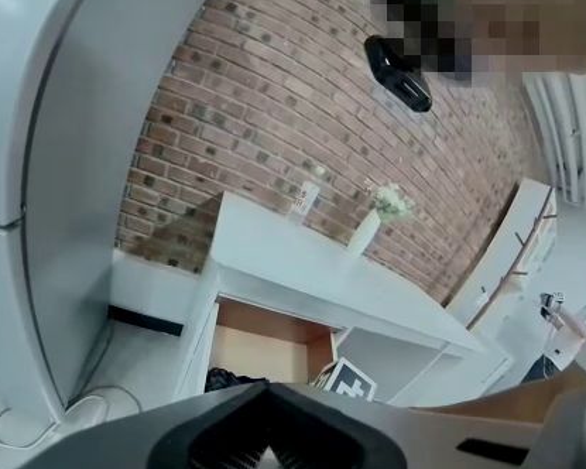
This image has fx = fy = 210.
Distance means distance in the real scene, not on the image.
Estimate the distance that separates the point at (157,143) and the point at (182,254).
approximately 17.4 inches
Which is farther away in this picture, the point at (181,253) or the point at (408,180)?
the point at (408,180)
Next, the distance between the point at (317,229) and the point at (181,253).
approximately 23.3 inches
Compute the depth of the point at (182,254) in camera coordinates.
approximately 31.9 inches
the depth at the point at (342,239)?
approximately 40.1 inches
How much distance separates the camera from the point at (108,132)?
approximately 14.8 inches
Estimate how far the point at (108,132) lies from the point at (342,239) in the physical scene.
approximately 37.4 inches
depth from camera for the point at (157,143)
approximately 25.7 inches
